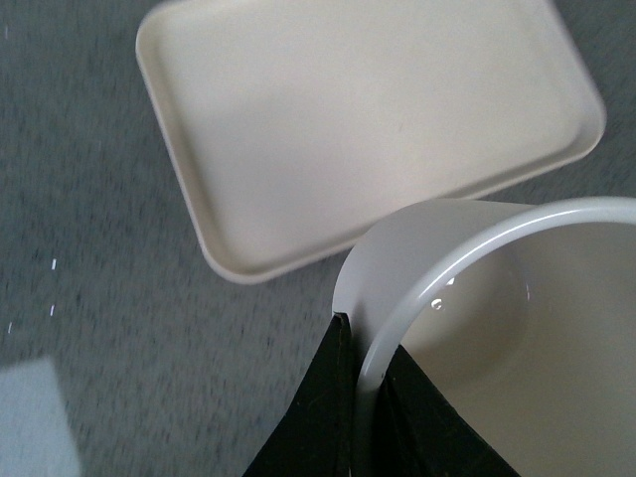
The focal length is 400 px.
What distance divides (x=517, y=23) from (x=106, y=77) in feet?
1.041

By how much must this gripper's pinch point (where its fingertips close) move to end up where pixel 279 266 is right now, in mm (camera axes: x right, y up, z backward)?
(-34, 6, -170)

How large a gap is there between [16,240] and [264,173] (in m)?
0.181

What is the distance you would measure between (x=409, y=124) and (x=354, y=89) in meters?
0.049

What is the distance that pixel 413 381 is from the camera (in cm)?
7.4

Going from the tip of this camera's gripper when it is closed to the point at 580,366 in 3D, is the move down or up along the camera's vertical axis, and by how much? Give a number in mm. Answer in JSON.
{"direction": "down", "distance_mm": 19}

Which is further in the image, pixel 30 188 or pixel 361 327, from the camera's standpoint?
pixel 30 188

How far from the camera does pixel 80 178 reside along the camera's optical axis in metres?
0.284

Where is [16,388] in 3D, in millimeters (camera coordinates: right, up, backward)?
(-198, -95, -259)

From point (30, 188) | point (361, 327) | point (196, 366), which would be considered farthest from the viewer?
point (30, 188)

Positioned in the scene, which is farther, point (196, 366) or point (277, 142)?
point (277, 142)

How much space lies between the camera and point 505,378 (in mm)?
153

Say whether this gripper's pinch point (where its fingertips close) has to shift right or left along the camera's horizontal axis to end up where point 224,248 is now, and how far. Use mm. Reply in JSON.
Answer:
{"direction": "left", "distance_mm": 73}

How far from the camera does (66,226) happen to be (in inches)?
10.93

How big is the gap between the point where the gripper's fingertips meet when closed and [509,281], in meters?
0.087

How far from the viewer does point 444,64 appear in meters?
0.297

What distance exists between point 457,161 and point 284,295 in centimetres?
15.5

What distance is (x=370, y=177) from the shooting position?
11.10 inches

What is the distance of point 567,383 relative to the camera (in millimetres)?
133

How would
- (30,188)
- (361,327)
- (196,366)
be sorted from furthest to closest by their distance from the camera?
(30,188) → (196,366) → (361,327)

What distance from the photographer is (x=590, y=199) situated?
6.9 cm

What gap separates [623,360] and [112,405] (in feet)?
0.901

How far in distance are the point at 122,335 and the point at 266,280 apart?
0.103 metres

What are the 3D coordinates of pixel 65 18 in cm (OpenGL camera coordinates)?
(-19.6, 17.6, -30.6)

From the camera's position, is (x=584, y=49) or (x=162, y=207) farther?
(x=584, y=49)

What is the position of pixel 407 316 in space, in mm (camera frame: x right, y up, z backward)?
(16, -13, -72)

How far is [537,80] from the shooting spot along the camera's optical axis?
296 mm
